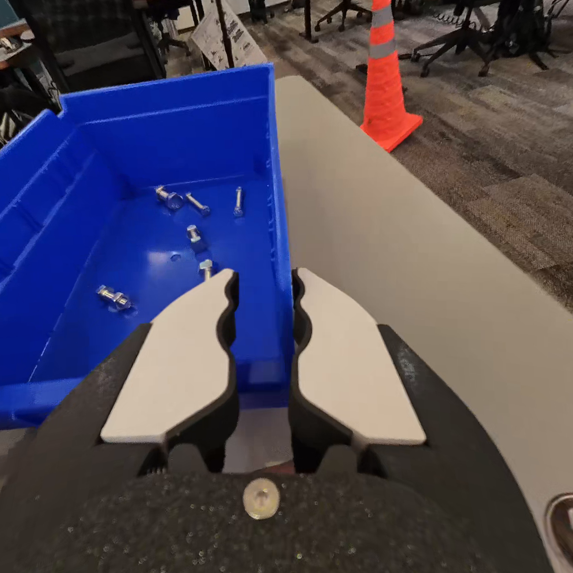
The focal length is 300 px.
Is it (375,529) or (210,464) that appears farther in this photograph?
(210,464)

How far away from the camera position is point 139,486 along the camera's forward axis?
0.05 meters

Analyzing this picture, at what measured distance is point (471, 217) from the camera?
131.2 centimetres

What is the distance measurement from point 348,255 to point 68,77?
189.6cm

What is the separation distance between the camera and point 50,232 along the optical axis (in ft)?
0.76

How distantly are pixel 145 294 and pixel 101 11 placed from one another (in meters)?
1.81

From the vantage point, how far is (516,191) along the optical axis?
139.2cm

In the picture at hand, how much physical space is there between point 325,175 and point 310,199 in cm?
4.6

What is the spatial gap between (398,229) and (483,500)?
0.23 meters

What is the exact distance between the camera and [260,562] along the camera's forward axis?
0.135 ft

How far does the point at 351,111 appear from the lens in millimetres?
2156

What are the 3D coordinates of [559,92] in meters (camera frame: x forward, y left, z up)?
(1.938, -1.630, 1.165)

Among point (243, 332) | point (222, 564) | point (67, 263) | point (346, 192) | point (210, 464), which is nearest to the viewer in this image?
point (222, 564)

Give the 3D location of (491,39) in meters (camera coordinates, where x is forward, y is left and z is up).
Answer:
(2.372, -1.517, 1.846)

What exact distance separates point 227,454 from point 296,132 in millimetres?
400

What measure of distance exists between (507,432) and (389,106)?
1.83 meters

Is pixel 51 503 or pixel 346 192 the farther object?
pixel 346 192

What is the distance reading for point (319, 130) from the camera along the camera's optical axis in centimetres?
41.0

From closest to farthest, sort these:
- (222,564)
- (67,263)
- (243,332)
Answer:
(222,564), (243,332), (67,263)

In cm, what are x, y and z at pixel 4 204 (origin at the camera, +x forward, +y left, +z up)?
(20.2, 20.7, 6.0)

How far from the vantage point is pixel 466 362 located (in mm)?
182

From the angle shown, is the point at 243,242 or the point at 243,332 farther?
the point at 243,242

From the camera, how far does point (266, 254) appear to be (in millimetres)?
258
